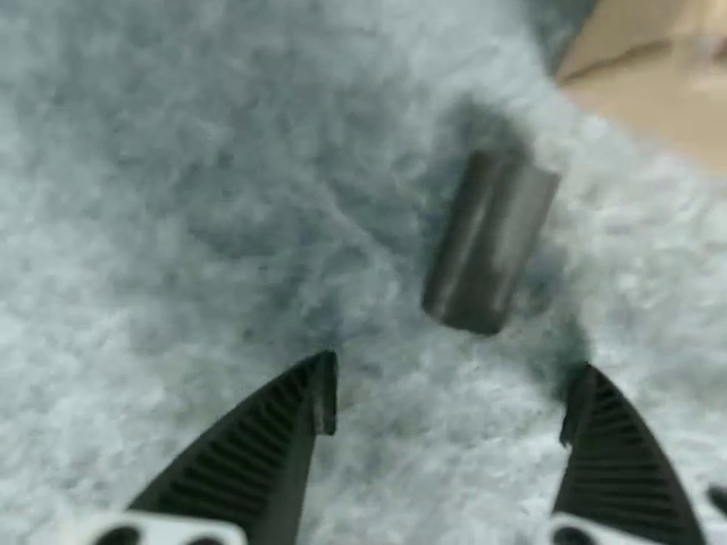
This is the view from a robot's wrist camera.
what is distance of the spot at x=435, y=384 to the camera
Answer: 121 millimeters
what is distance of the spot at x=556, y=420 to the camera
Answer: 121 millimeters
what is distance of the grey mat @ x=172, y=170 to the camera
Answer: 114 millimeters
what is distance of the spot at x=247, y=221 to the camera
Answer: 115 millimeters
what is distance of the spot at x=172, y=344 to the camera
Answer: 124 millimeters
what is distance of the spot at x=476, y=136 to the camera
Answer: 107 millimeters
